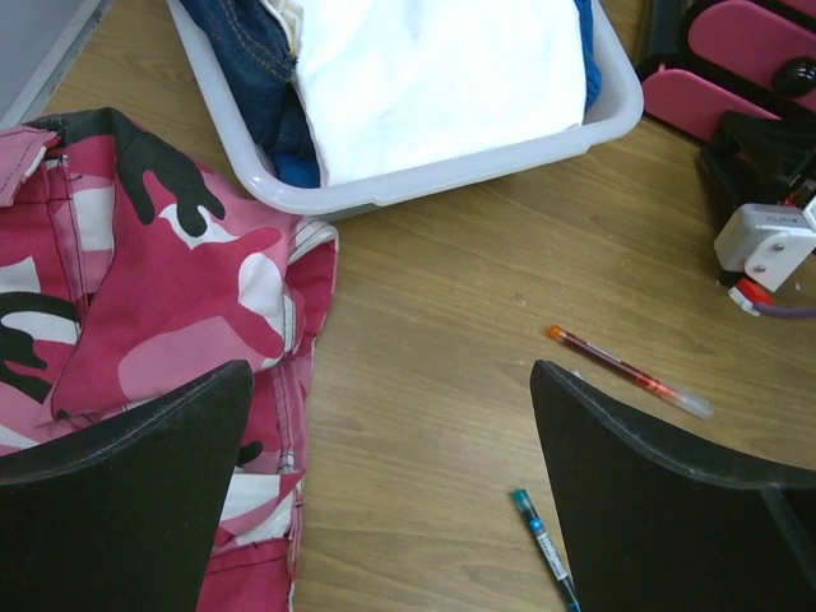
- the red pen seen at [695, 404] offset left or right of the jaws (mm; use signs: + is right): 225
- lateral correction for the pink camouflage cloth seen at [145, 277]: left
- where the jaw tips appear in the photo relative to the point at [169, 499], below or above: above
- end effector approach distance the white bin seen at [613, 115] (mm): 220
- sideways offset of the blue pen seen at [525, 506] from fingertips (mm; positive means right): 83
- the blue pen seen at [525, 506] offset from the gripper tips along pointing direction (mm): 31
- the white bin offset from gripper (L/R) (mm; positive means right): 137
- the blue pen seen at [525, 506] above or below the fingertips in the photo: below
